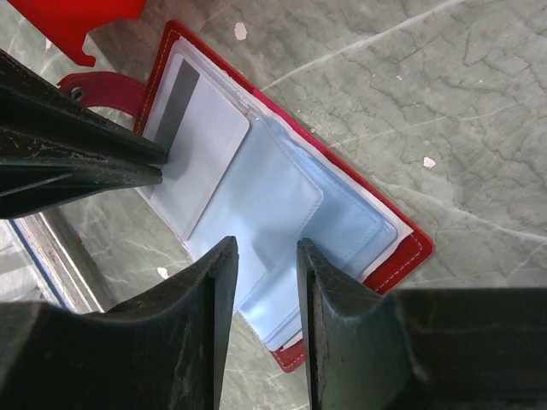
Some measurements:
(1) what depth is the spot at pixel (387, 61) at
Solution: Approximately 12.0 cm
(2) What distance separates the spot at pixel (442, 166) from the camera?
Solution: Approximately 12.0 cm
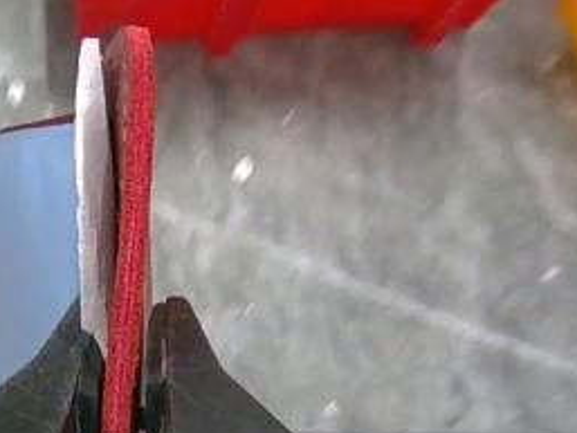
(3) what depth is the spot at pixel (90, 207) at
Solution: Approximately 11.8 cm
(4) What distance separates the spot at pixel (288, 274) from the camera?
Solution: Approximately 34.5 cm
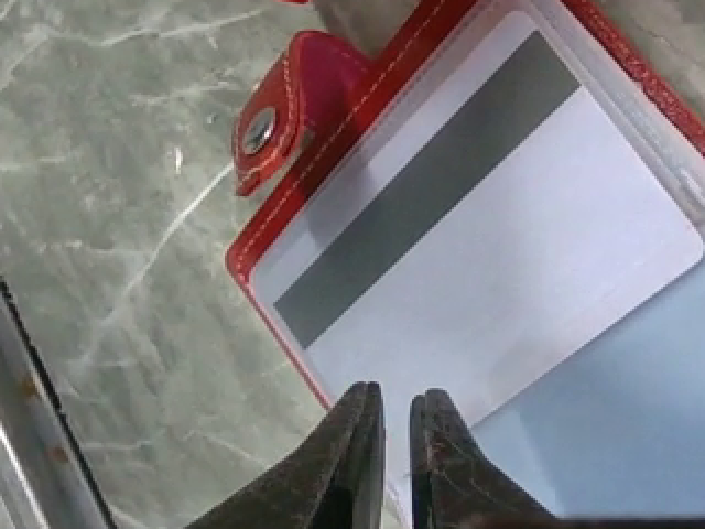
(5) what depth is the spot at pixel (395, 382) at
Solution: Approximately 19.2 cm
(6) What distance separates the spot at pixel (499, 241) from the camera?
Solution: Approximately 17.1 cm
